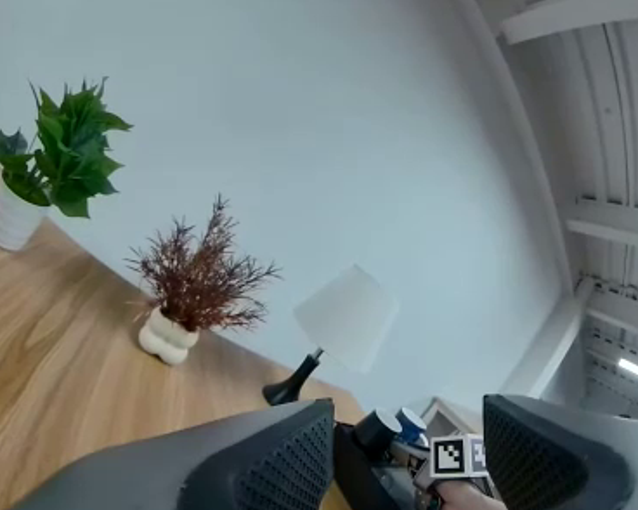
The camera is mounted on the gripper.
How far into the scene is the spot at (356, 472), counting from the camera? -> 15.8 inches.
Relative to the camera, is the spot at (410, 87) nearer than the spot at (305, 32)? -> No.
Let me know the depth of the spot at (352, 35). -> 37.4 inches.
What's the range from the camera to the spot at (305, 285)? -> 44.6 inches.
How far is the spot at (361, 321) from the spot at (410, 87)? -> 44.4 inches.
Compare the depth of the spot at (358, 18) and the spot at (361, 321); which is closer to the camera? -> The spot at (361, 321).
What distance separates the spot at (305, 285) from the spot at (305, 32)? -> 41.2 inches.
